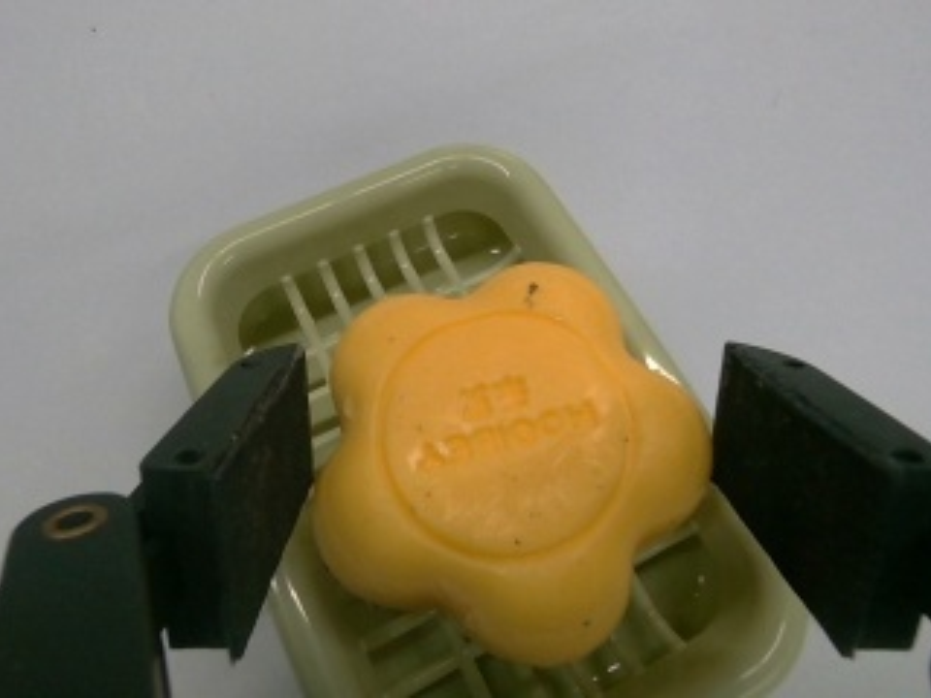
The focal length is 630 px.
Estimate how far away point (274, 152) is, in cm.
17.9
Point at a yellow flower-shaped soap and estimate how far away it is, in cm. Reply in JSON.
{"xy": [519, 463], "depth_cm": 9.1}
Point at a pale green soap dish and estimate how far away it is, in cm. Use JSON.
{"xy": [455, 213], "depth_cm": 14.7}
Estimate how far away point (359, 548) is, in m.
0.09
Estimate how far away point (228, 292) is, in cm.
13.2
